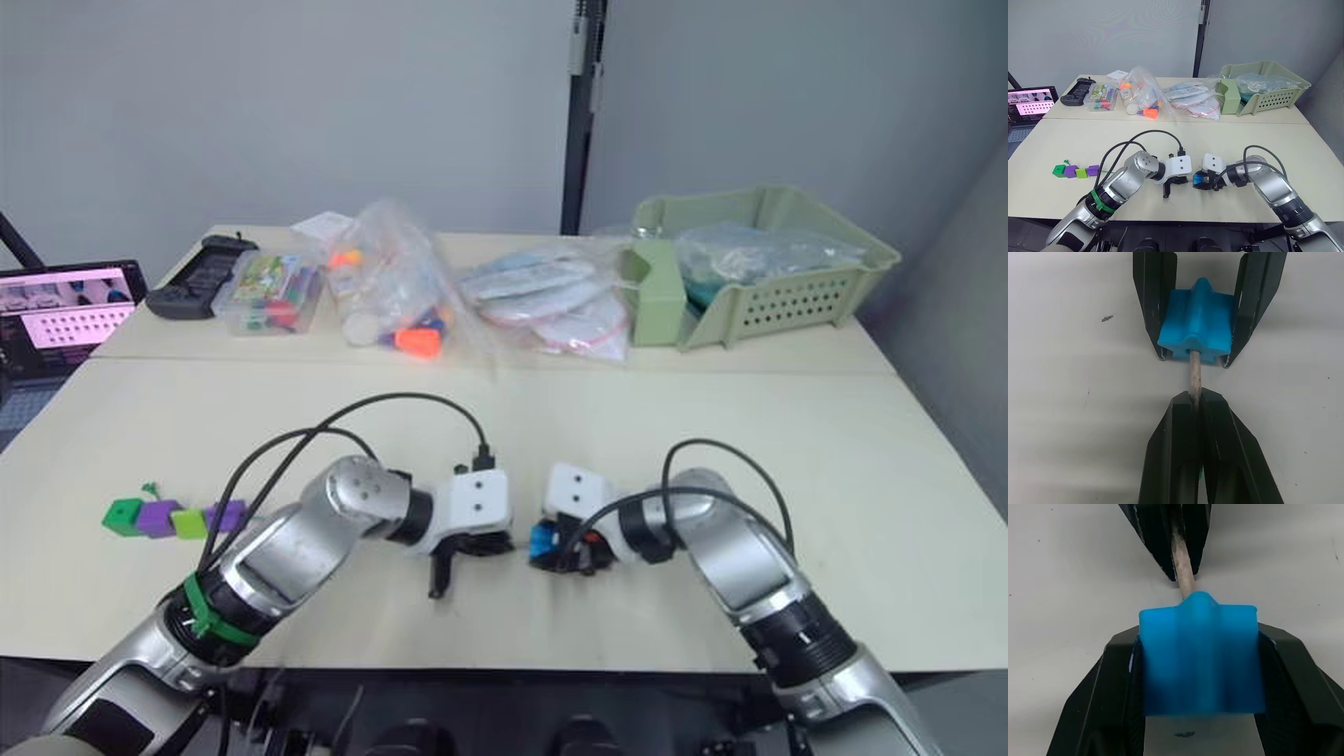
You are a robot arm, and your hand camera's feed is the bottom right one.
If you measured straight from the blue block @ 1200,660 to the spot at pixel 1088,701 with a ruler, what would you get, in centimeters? 2.7 centimeters
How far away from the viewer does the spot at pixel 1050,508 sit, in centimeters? 11.6 centimeters
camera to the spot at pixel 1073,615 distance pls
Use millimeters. 103 millimeters
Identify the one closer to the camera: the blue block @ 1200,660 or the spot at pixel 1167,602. the blue block @ 1200,660
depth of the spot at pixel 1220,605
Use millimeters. 81 millimeters
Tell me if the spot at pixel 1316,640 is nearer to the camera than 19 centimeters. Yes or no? yes
